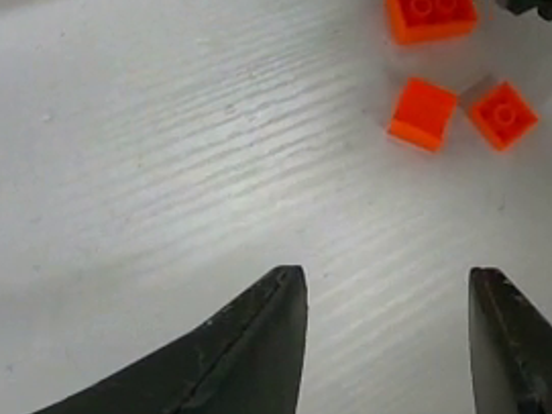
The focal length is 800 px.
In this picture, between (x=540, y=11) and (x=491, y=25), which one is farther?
(x=491, y=25)

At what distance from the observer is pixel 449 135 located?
0.761ft

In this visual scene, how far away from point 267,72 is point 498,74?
0.070 meters

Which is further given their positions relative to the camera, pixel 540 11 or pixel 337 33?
pixel 337 33

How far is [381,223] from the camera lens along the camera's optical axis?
0.224 meters

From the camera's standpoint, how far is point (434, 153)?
0.230 m

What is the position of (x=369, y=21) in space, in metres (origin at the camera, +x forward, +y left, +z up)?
(0.238, -0.028, 0.056)

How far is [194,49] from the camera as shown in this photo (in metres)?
0.232

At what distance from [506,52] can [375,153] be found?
55 millimetres

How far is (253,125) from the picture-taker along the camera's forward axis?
0.228 m

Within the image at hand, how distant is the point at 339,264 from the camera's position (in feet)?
0.722

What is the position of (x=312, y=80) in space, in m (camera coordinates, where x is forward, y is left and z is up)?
(0.232, -0.011, 0.037)

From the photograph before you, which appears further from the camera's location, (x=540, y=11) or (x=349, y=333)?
(x=349, y=333)

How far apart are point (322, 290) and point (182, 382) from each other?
0.419 feet

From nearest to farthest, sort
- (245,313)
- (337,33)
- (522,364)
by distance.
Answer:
(522,364)
(245,313)
(337,33)

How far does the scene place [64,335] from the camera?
211 millimetres

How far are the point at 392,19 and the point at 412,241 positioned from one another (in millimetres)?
67

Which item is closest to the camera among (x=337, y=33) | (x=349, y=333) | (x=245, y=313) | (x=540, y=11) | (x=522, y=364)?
(x=522, y=364)

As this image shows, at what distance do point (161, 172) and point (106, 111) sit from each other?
0.88 inches

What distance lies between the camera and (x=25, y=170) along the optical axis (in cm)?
22.0

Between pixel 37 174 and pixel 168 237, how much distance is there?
0.037 m

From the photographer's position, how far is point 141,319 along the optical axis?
0.699ft

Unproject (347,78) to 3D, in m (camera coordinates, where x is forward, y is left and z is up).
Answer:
(0.233, -0.021, 0.038)
